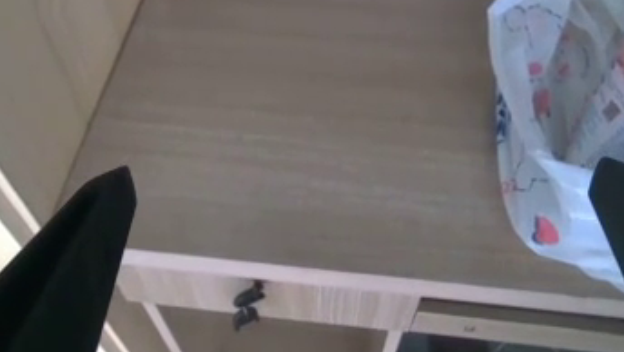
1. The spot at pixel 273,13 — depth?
Roughly 25.2 in.
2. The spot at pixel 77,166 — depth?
Roughly 20.3 in.
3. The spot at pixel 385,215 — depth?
Roughly 19.5 in.
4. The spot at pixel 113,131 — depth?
Roughly 21.3 in.
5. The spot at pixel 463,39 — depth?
Roughly 24.5 in.
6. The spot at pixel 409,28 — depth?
Roughly 24.8 in.
